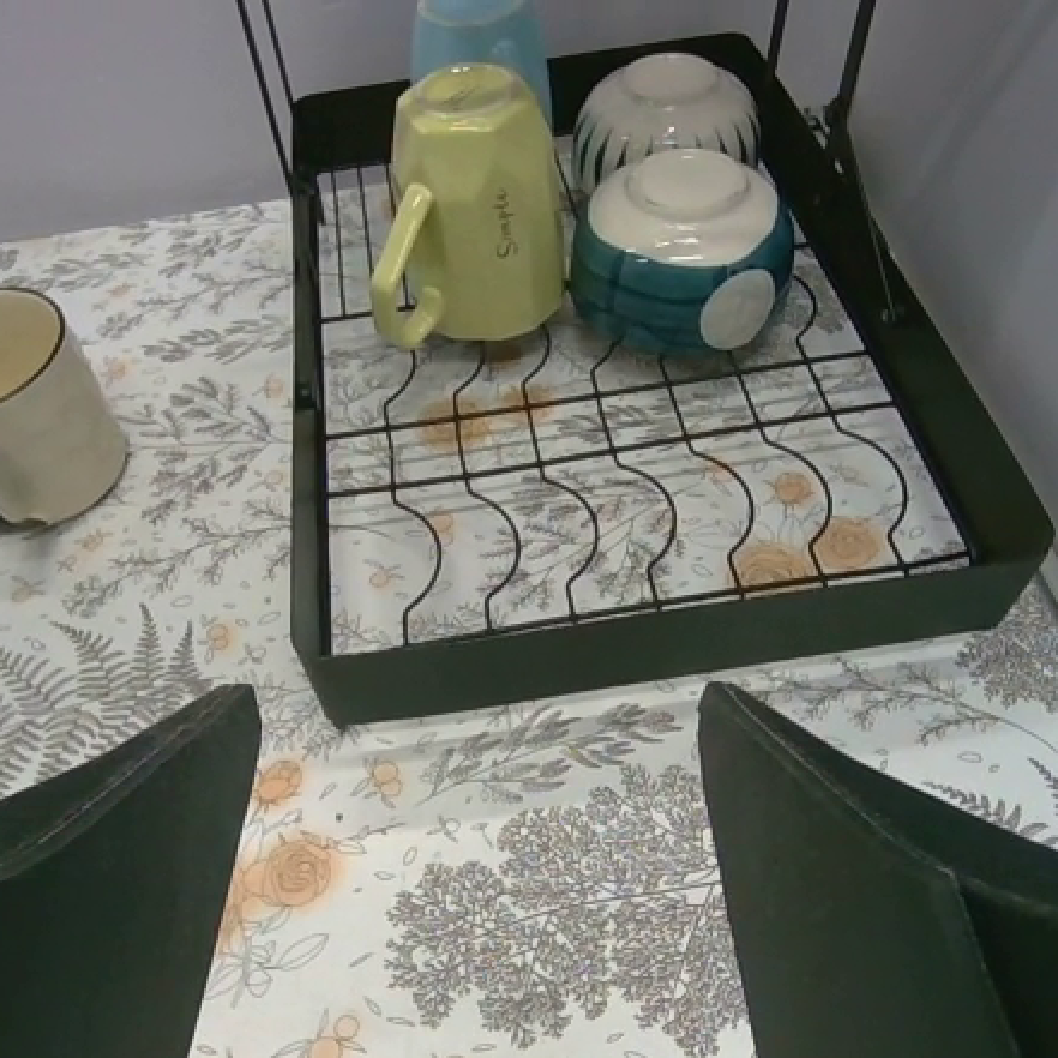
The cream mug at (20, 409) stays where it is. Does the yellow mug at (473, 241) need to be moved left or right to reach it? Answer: Left
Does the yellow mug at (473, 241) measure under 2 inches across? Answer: No
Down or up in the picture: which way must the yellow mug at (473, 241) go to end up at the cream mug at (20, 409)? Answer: Down
